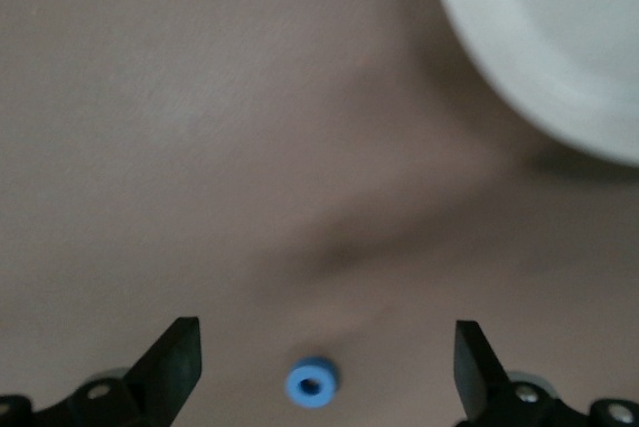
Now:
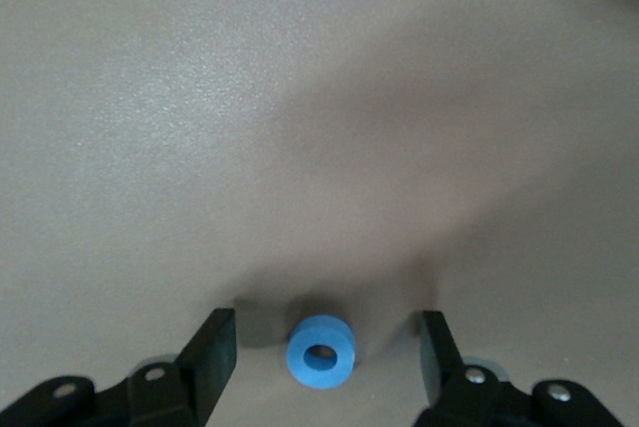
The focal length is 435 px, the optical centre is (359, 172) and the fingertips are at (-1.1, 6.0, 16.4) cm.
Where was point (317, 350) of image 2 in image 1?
[307, 381]
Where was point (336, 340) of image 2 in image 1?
[320, 376]
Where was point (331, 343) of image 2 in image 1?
[317, 378]
